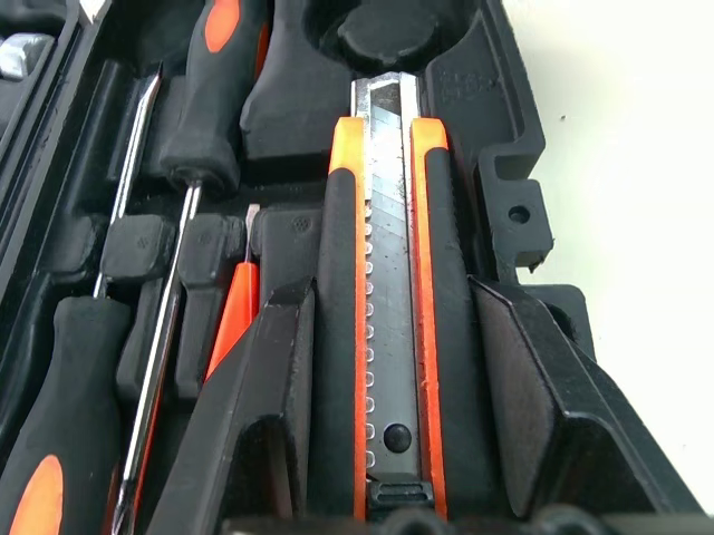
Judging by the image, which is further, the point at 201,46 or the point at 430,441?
the point at 201,46

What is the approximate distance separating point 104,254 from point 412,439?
0.097 metres

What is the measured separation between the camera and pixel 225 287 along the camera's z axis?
0.375 ft

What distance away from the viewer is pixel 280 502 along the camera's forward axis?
6.2 centimetres

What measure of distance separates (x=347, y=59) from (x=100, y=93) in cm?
8.5

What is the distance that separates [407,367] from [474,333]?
15mm

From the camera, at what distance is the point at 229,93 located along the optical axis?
13.8cm

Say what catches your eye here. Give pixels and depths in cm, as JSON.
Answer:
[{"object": "orange-and-black utility knife", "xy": [389, 302], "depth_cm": 9.3}]

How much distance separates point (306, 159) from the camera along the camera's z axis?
129 mm

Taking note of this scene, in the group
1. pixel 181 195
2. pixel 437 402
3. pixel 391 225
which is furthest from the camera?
pixel 181 195

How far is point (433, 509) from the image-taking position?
71 millimetres

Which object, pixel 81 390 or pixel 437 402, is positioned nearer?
pixel 437 402

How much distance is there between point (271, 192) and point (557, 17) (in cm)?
12.9

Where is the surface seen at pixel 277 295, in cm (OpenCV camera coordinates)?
(-1.4, 0.5, 8.1)

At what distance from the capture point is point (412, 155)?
4.12 inches

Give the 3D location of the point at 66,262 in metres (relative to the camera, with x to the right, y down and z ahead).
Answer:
(-0.082, -0.003, 0.124)

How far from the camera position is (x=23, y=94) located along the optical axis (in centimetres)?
14.5

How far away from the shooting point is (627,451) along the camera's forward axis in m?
0.053
